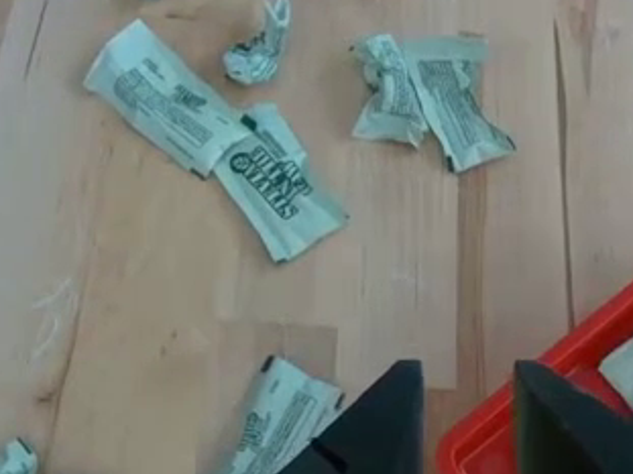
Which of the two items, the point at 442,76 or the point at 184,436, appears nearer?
the point at 184,436

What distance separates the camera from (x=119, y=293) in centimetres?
24.0

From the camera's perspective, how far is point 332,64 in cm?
27.7

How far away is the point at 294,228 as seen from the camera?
0.247 meters

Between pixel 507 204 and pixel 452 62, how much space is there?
0.064 m

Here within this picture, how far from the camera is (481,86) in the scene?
0.909 ft

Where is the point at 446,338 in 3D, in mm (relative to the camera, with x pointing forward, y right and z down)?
(236, 48, 37)

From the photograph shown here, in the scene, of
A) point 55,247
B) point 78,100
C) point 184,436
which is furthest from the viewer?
point 78,100

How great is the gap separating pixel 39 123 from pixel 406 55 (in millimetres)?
141

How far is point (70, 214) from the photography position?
0.820ft

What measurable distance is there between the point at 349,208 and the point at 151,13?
11.2cm

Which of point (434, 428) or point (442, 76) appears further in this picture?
point (442, 76)

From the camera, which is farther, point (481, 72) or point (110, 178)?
point (481, 72)

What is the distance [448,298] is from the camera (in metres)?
0.242

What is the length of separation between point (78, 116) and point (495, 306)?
169 mm

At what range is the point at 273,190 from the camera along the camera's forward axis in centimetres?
25.3

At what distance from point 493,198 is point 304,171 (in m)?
0.074

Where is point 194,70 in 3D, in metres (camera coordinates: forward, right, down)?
(0.273, -0.046, -0.064)

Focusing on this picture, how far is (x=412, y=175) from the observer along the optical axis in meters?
0.260

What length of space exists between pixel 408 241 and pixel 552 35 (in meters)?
0.121

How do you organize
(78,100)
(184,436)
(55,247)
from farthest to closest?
(78,100)
(55,247)
(184,436)

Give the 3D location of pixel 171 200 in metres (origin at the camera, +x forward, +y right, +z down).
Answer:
(0.253, -0.051, -0.013)

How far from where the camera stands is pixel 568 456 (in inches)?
3.03
